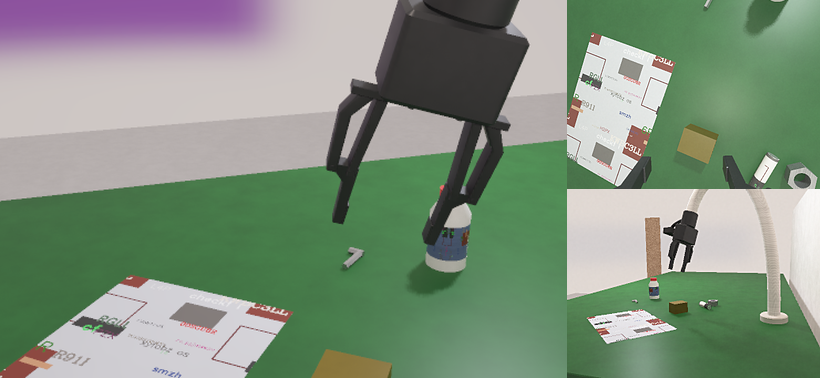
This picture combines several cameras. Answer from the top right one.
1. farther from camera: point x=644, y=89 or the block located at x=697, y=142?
point x=644, y=89
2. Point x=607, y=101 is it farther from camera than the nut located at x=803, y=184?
yes
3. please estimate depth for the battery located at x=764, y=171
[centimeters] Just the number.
25.4
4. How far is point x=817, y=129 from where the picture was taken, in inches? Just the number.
9.9
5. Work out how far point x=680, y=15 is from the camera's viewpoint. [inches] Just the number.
12.3
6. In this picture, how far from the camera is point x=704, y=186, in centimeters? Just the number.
30.1
